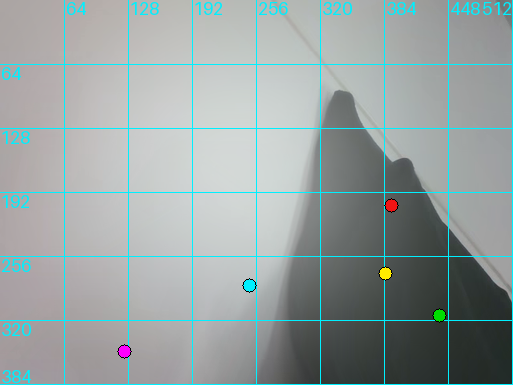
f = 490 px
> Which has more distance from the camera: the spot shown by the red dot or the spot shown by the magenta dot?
the spot shown by the red dot
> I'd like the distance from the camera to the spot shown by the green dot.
roughly 0.305 meters
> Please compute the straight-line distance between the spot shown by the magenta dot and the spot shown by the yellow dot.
roughly 0.164 meters
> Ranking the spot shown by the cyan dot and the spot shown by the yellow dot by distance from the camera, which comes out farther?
the spot shown by the yellow dot
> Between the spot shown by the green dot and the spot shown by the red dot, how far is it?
roughly 0.076 meters
